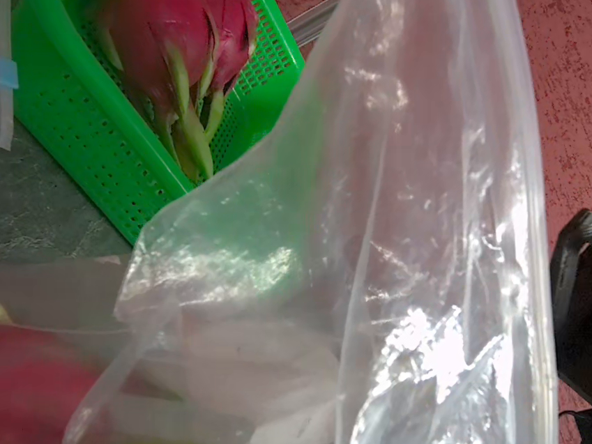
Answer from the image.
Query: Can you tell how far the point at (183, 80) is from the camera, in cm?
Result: 39.1
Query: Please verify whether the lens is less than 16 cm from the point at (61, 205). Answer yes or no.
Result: no
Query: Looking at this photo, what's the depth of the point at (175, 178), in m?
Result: 0.294
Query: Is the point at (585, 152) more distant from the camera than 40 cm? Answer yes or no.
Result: yes
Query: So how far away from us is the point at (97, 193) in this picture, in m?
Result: 0.345
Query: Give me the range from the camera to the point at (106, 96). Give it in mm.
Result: 268
